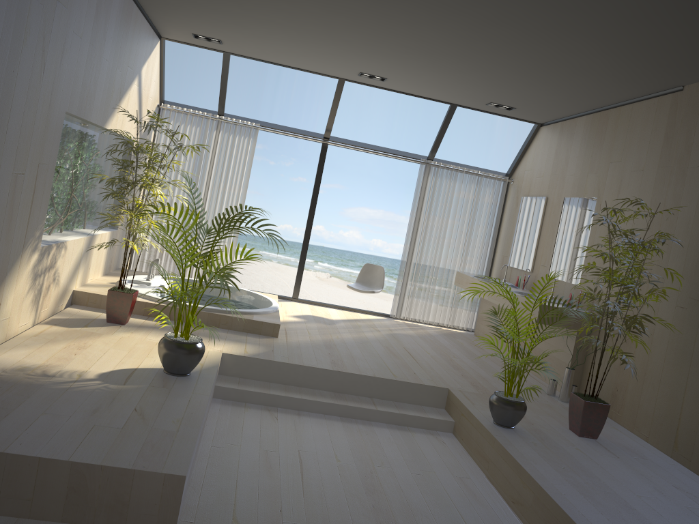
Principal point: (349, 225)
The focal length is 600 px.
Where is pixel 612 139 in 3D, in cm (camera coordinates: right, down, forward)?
(249, -82, 572)

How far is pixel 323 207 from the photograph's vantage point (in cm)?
1799

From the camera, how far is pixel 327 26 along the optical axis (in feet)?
16.8

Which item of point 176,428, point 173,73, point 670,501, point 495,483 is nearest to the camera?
point 176,428

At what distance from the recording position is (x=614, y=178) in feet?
18.3

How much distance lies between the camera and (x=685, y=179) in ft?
15.1

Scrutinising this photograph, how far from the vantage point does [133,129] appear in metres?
6.28

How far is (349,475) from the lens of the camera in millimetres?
3526

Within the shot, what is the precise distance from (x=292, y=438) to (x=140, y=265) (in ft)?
13.7

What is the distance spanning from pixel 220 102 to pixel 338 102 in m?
1.43

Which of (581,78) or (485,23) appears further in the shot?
(581,78)

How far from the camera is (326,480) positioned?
3406 mm

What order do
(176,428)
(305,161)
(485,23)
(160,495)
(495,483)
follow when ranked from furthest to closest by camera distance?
(305,161) > (485,23) > (495,483) > (176,428) > (160,495)

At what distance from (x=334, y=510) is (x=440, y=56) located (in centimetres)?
381

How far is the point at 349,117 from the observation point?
17.9 meters

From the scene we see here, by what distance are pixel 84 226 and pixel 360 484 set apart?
3434mm

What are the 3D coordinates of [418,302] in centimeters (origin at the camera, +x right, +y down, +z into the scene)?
(88, 99, 779)

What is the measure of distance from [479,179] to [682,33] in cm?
415

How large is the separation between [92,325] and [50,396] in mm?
1594

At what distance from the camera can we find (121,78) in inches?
216

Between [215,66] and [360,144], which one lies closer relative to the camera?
[360,144]

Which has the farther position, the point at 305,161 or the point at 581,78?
the point at 305,161

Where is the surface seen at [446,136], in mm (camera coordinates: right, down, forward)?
(2860, -2655, 17891)
